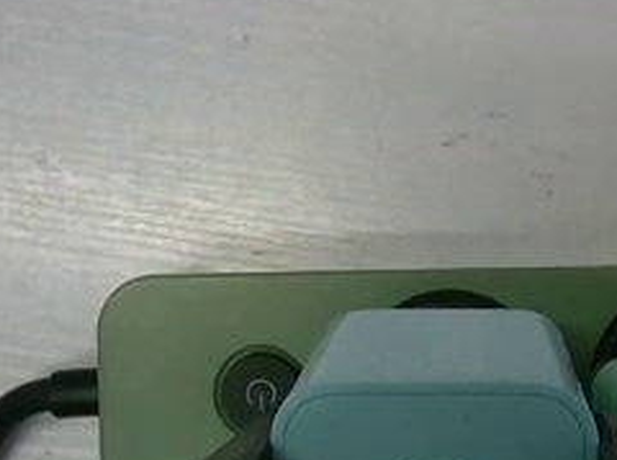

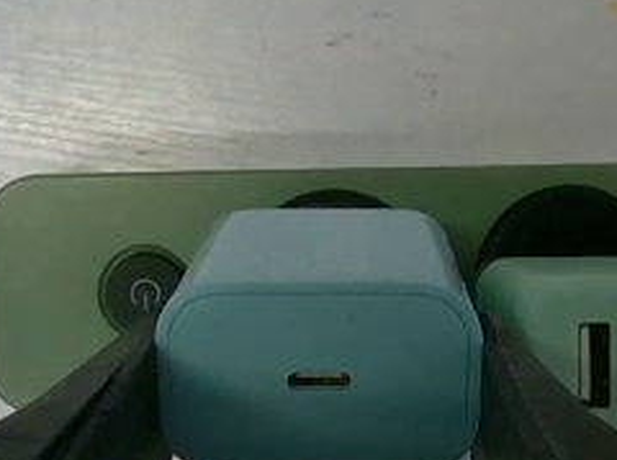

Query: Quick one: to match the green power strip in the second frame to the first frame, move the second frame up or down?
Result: Down
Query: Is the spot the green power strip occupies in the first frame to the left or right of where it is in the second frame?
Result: Right
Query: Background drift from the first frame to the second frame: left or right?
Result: Left
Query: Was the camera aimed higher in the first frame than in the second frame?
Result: Yes
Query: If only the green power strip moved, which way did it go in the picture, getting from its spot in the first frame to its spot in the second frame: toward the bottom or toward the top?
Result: Toward the top
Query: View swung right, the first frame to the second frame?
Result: Yes
